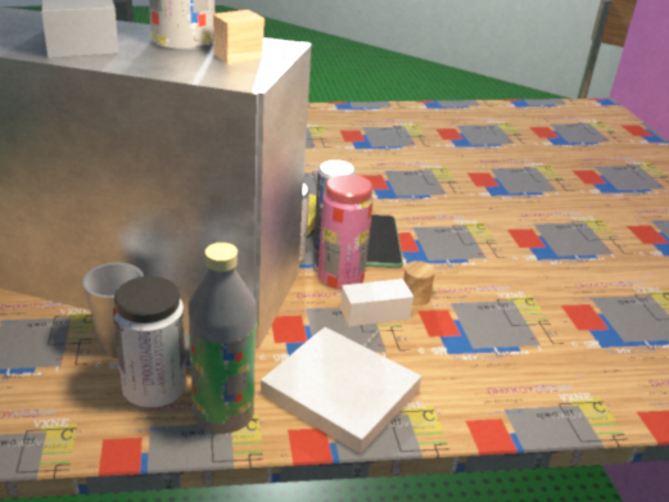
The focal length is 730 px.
The picture puts the cylinder seen at (419, 281) at a depth of 97.0 cm.
Between the bottle seen at (222, 344) and the block seen at (375, 302), the one that lies farther from the camera is the block.
Comparing the box seen at (340, 388) and the surface at (202, 311), the more distant object is the box seen at (340, 388).
In camera coordinates, the surface at (43, 185) has a depth of 83.8 cm.
